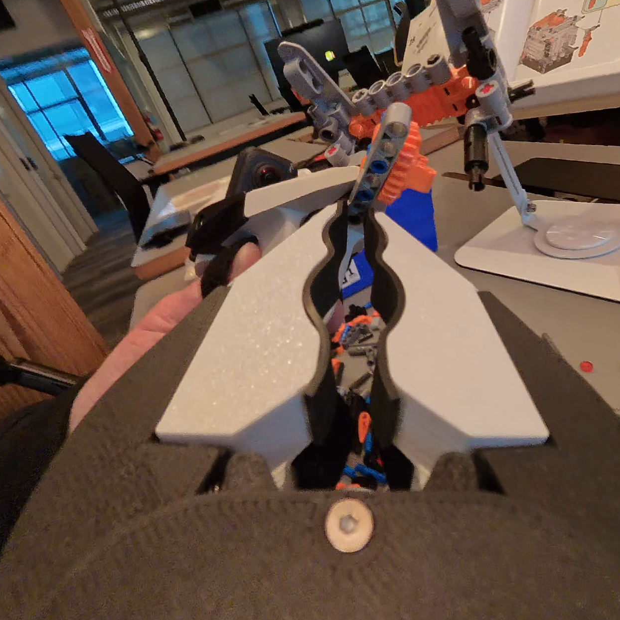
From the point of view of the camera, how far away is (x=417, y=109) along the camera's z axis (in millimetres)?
138

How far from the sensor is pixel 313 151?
1233 mm

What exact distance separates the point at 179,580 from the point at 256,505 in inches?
0.41

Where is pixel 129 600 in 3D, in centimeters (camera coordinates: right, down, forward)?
(-1.8, 3.0, 5.1)

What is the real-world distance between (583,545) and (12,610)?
0.07 m

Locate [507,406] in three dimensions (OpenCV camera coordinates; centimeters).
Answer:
(3.4, 1.6, 6.8)

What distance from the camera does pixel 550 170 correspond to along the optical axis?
543 mm

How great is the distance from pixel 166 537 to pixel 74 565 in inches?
0.48

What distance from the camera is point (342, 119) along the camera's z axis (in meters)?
0.15

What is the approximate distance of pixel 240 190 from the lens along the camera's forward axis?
0.915ft

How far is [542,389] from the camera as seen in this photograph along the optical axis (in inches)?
2.75

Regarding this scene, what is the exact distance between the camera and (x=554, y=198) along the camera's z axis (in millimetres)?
472

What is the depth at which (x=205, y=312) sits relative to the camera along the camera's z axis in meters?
0.09

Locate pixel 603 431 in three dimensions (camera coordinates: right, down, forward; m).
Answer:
(0.048, 0.019, 0.063)

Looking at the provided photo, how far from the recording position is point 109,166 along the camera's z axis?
209.4 centimetres
